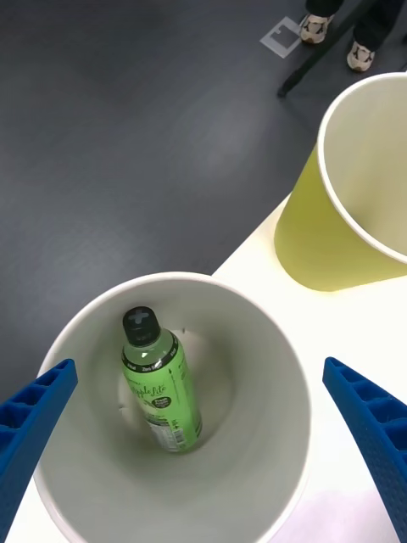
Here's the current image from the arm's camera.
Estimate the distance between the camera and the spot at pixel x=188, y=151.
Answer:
57.0 in
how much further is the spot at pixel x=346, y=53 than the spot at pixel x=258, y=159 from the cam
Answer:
9.5 in
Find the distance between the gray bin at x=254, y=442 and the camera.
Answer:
13.1 in
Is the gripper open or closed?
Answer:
The gripper is open, with its two blue fingers spread apart.
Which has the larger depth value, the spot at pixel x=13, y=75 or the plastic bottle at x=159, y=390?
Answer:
the spot at pixel x=13, y=75
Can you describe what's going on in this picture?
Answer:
A gripper with two blue fingers is held over a white surface, looking down into a round, pale container with a green bottle inside. A second round container, yellow-green on the outside, stands nearby. Beyond the surface is a dark grey floor, where someone's shoes can be seen near the top corner.
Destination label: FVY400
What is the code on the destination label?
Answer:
The destination label's code is FVY400.
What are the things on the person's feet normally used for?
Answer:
Shoes are worn to protect the feet when walking.
